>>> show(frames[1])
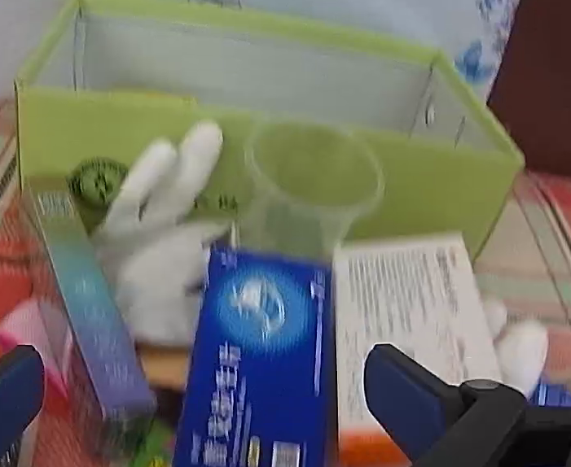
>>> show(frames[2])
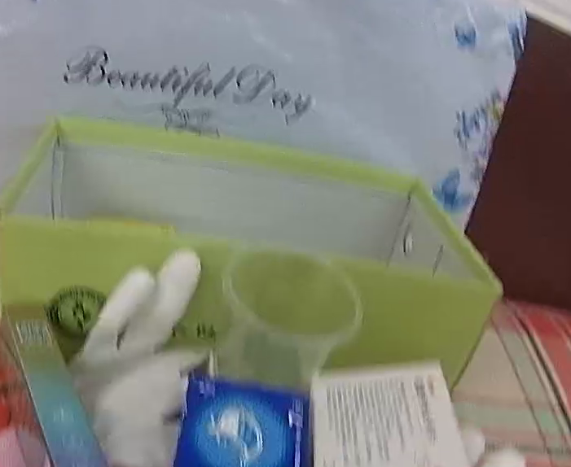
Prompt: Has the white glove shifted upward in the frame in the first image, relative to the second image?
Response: yes

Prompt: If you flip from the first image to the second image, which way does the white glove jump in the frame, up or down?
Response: down

